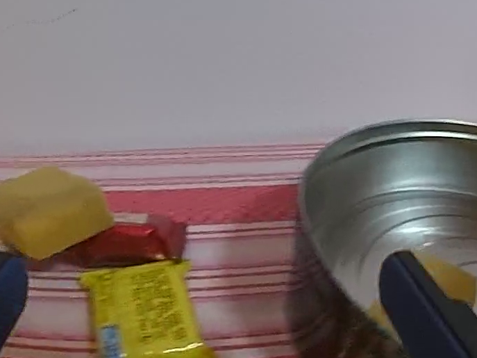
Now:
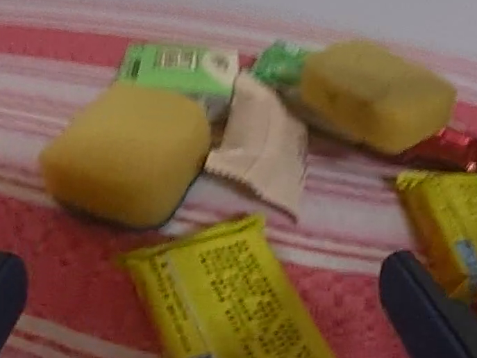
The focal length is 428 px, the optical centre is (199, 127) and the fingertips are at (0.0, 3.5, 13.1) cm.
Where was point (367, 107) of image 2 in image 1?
[12, 225]
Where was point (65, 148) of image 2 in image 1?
out of view
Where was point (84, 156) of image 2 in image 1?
out of view
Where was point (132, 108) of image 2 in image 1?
out of view
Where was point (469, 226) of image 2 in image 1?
[125, 312]
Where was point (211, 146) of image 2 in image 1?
out of view
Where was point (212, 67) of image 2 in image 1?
out of view
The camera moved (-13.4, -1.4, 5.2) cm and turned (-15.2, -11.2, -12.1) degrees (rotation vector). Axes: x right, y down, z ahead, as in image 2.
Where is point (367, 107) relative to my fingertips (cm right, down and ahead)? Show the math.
In image 1: (12, 225)
Lens distortion: too large to triangulate
Estimated depth ~ 17.9 cm
Right of the camera ~ 7.4 cm
Down from the camera ~ -0.9 cm
From the fingertips = (right, down, depth) - fingertips = (7.4, -0.9, 17.9) - (0.0, 3.5, 13.1) = (7.4, -4.4, 4.8) cm
Would the fingertips close on that exact spot? no
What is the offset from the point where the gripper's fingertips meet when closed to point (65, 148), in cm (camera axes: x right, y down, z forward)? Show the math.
In image 1: out of view, so can't triangulate
Estimated depth ~ 17.1 cm
Right of the camera ~ -5.6 cm
Down from the camera ~ 0.9 cm
From the fingertips = (right, down, depth) - fingertips = (-5.6, 0.9, 17.1) - (0.0, 3.5, 13.1) = (-5.6, -2.6, 4.0) cm
Would the fingertips close on that exact spot? no
